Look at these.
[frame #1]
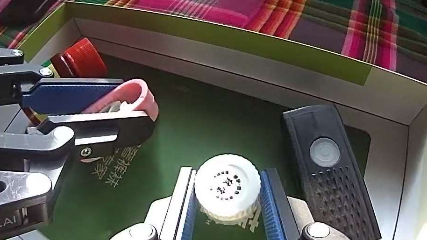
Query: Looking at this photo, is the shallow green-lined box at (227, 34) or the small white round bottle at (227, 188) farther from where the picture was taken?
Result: the shallow green-lined box
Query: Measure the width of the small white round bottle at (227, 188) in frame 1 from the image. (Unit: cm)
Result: 2.6 cm
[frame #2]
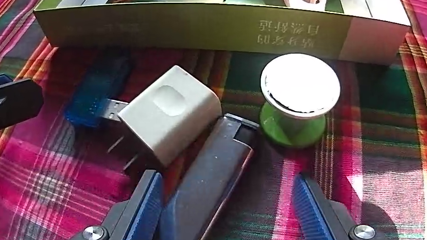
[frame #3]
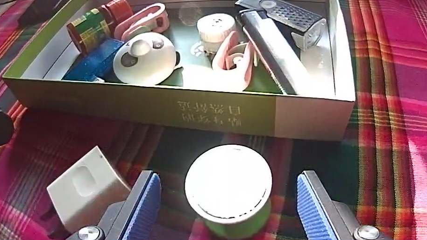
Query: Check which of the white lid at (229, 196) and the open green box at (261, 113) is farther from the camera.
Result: the open green box
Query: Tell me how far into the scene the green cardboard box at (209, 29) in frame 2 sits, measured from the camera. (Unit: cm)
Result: 15.8 cm
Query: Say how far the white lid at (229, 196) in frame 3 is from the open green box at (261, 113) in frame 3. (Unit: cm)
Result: 4.9 cm
